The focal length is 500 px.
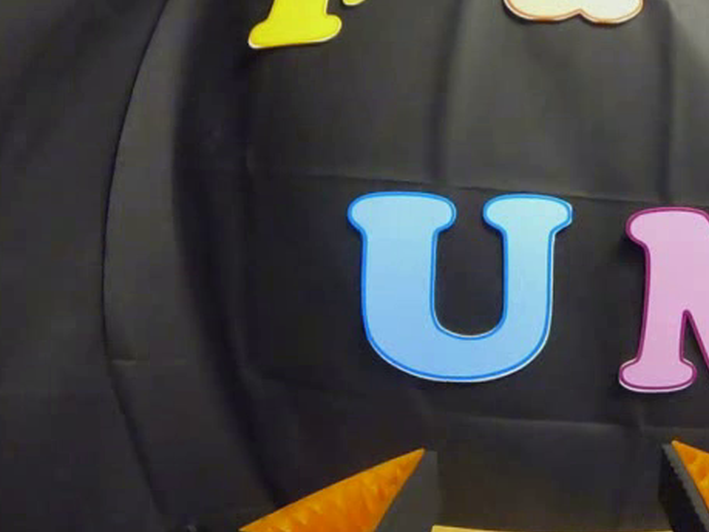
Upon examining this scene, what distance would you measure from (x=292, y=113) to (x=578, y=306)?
573 mm

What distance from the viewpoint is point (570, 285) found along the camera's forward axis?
632mm

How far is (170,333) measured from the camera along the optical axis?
851mm

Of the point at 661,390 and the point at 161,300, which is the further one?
the point at 161,300

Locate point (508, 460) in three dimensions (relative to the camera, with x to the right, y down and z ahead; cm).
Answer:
(21.6, 34.8, 69.1)

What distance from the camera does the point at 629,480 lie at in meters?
0.620

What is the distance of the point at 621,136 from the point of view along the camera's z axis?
1.969ft

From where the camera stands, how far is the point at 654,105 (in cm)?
57.7

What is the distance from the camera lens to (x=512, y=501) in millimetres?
699

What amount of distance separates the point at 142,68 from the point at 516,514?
110.9 centimetres

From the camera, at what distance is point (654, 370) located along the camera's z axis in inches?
23.11

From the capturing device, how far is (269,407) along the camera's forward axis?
851mm

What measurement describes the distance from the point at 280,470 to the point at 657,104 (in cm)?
96.5

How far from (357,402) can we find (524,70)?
642 mm

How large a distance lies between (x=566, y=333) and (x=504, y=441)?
0.220 meters

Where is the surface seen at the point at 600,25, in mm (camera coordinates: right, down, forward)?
(343, -424, 601)

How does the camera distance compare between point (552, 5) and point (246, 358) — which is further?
point (246, 358)

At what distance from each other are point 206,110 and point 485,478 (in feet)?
2.830

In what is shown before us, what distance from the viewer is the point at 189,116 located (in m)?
0.859

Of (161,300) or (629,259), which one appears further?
(161,300)

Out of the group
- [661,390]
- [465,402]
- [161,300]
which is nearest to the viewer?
[661,390]

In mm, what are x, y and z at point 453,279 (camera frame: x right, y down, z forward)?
(143, 22, 705)

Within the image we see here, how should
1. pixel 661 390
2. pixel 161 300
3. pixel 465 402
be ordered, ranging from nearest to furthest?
pixel 661 390 < pixel 465 402 < pixel 161 300
